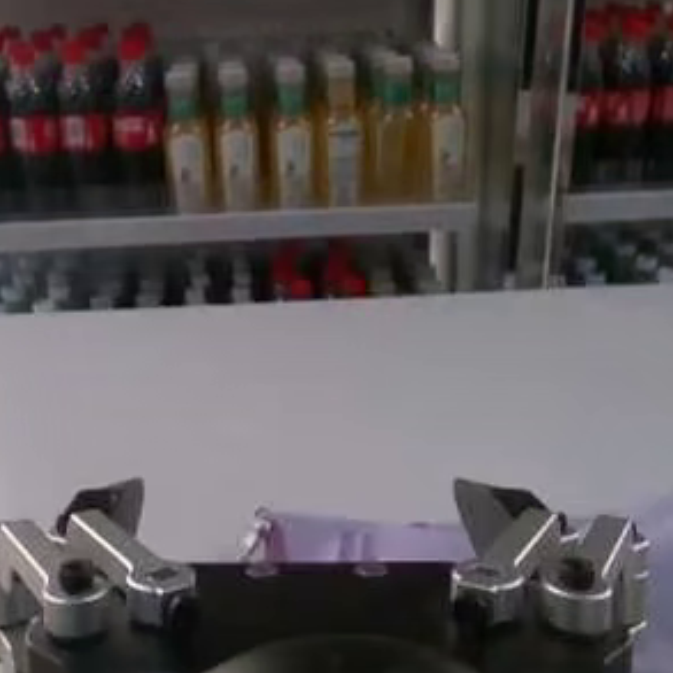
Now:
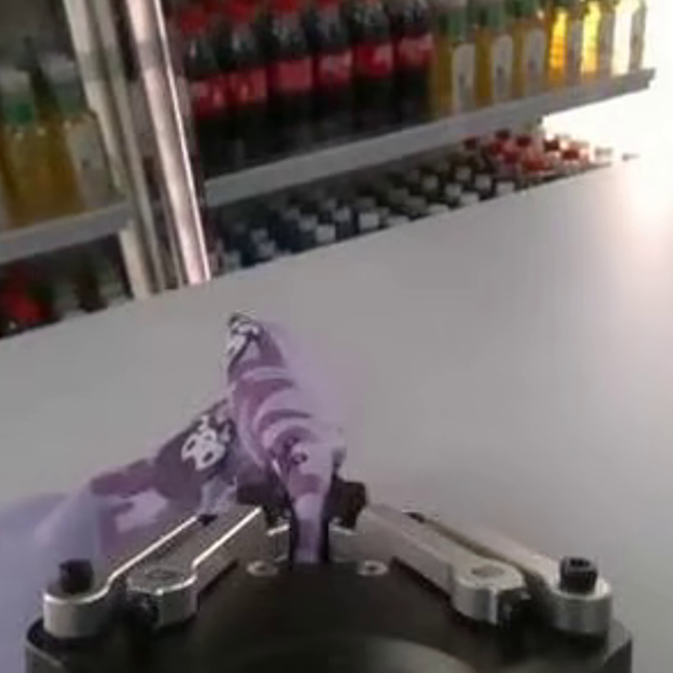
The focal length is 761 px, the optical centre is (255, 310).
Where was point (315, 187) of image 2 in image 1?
[651, 227]
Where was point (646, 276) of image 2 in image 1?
out of view
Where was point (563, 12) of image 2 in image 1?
out of view
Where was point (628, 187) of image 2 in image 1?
out of view
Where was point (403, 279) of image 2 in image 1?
out of view
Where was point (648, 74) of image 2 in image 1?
out of view
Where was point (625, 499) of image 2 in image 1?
out of view
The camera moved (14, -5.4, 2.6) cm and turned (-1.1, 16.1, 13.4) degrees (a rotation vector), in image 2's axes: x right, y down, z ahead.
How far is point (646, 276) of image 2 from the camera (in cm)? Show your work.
In image 1: out of view, so can't triangulate
Estimated depth ≈ 50.5 cm
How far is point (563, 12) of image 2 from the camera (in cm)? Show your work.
In image 1: out of view, so can't triangulate
Estimated depth ≈ 125.5 cm
